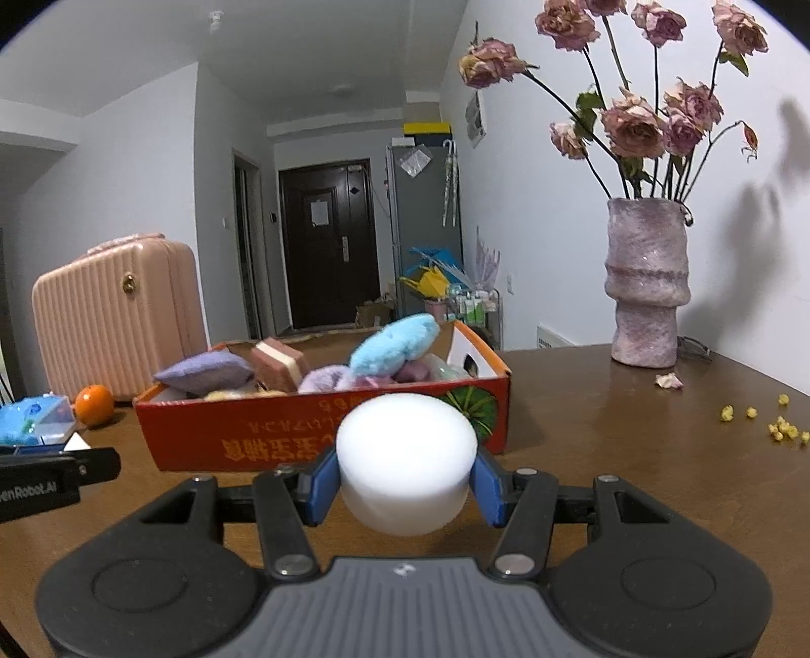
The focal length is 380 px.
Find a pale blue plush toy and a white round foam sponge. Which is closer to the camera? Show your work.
Pale blue plush toy: pixel (406, 339), depth ≈ 34.2 cm
White round foam sponge: pixel (406, 448), depth ≈ 12.9 cm
Depths: 12.9 < 34.2
Closer: white round foam sponge
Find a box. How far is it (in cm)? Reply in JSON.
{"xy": [254, 433], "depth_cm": 28.6}
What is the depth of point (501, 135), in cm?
158.5
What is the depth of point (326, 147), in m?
4.169
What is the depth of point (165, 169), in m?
2.159
